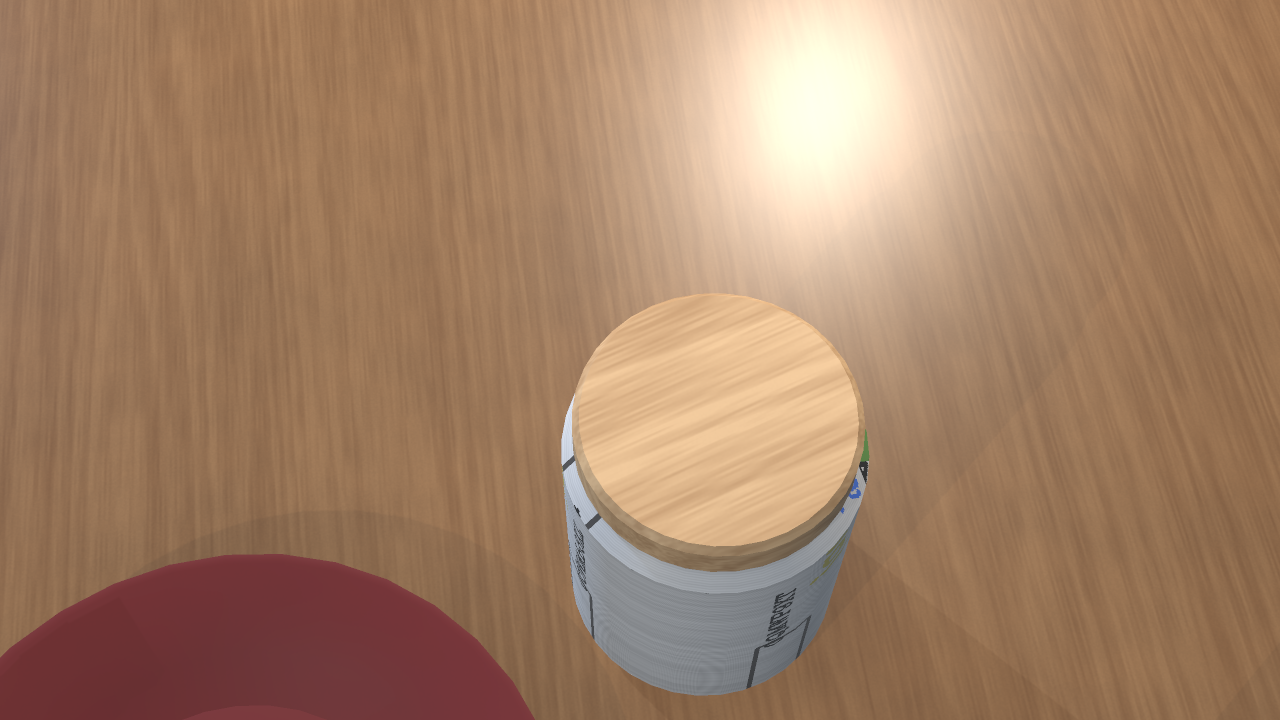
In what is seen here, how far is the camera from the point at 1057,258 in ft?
1.946

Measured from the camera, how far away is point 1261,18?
2.130 feet

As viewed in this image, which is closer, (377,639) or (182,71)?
(377,639)

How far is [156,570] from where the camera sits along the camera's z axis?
50.7 centimetres

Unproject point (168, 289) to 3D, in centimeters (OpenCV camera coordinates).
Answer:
(-17.3, -2.6, 58.4)

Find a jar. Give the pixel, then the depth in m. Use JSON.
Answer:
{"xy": [711, 490], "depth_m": 0.418}

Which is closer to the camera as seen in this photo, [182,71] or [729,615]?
[729,615]

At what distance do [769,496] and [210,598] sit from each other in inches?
7.79

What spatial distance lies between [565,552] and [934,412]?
140mm

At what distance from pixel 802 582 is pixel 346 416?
196 millimetres

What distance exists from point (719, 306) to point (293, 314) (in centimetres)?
20.1

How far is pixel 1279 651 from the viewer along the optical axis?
521 millimetres

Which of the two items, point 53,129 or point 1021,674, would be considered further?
point 53,129

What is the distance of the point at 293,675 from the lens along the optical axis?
1.663ft

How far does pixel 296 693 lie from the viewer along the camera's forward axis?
1.660ft

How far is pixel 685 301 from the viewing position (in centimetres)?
44.5

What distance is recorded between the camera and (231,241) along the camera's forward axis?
0.594 meters

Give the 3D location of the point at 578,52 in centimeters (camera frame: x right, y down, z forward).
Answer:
(-2.5, -12.3, 63.9)
